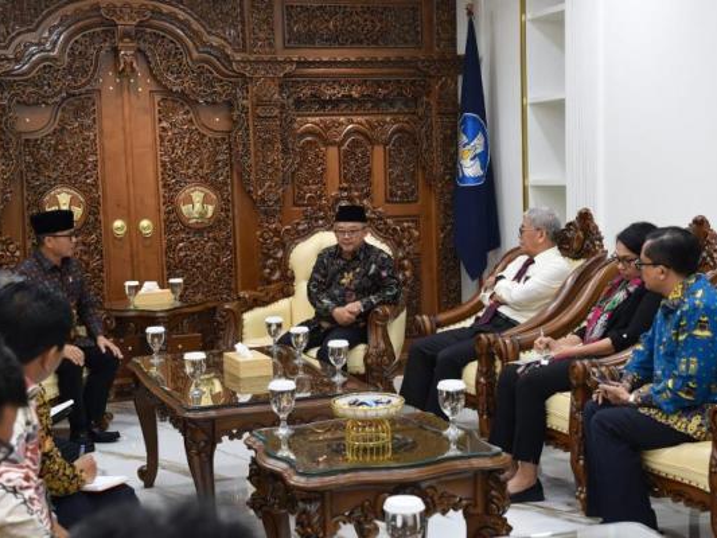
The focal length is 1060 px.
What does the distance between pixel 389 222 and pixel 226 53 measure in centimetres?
142

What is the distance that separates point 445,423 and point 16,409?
195 centimetres

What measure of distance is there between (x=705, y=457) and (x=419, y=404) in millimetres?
1976

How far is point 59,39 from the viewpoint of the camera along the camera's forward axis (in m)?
5.81

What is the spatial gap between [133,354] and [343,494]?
10.8 ft

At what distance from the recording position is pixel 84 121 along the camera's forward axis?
5.96 m

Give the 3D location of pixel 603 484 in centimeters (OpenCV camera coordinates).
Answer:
(82, 73, 359)

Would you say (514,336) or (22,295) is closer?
(22,295)

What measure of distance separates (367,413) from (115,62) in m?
3.56

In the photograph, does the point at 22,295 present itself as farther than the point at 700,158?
No

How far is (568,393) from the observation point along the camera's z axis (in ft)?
13.5

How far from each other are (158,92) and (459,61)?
1.83 meters

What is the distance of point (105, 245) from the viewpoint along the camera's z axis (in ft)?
19.8

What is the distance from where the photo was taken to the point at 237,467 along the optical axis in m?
4.76

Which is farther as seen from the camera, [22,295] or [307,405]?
[307,405]

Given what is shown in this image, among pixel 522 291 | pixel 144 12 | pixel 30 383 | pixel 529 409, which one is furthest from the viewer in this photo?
pixel 144 12

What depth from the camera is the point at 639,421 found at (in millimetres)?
3519

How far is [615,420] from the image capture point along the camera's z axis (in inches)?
141

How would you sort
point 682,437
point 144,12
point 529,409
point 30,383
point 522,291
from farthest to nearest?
1. point 144,12
2. point 522,291
3. point 529,409
4. point 682,437
5. point 30,383

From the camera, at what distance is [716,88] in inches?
173

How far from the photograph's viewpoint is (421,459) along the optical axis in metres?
3.03

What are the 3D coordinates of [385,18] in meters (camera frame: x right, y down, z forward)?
(0.16, -1.52, 6.43)

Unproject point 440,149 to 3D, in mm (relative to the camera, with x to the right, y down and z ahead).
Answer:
(504, -731, 6541)
